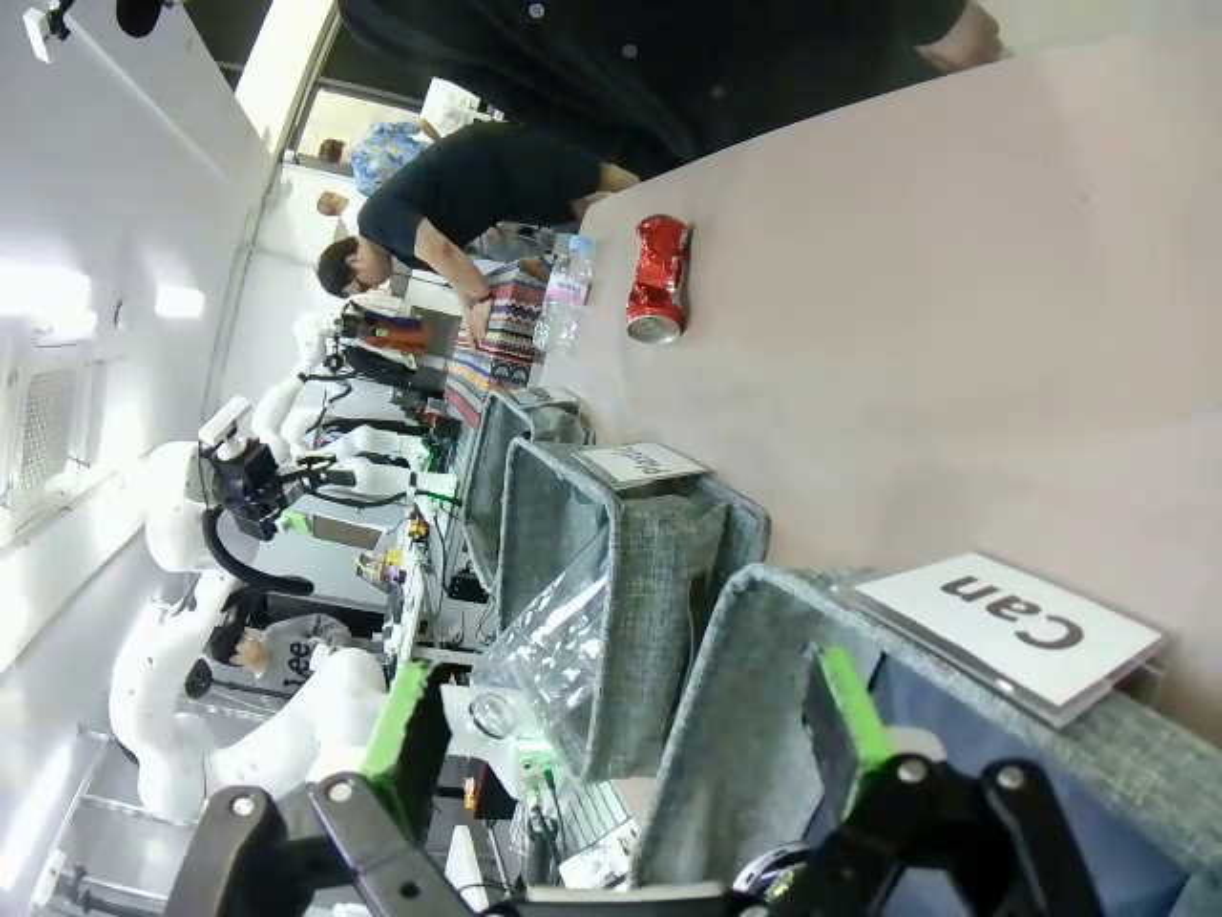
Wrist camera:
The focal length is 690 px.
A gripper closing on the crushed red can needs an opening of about 4.5 cm.
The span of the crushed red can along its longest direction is 12.7 cm.
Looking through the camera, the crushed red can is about 62.1 cm away.
